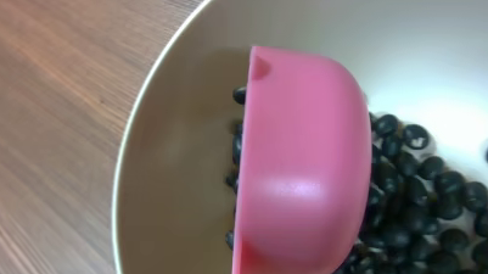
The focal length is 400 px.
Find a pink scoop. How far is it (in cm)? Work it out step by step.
Location: (306, 167)
Opposite edges: (240, 170), (369, 181)
Span in the image = √((369 - 240)² + (181 - 170)²) = 129 px
Actual span ≈ 3.1 cm
Depth = focal length · actual span / span in the image = 400 · 3.1 / 129 = 9.6 cm
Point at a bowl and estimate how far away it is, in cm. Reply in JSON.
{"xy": [483, 51], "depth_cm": 13.1}
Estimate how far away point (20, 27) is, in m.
0.361
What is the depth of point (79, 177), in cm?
30.6
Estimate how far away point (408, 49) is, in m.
0.149
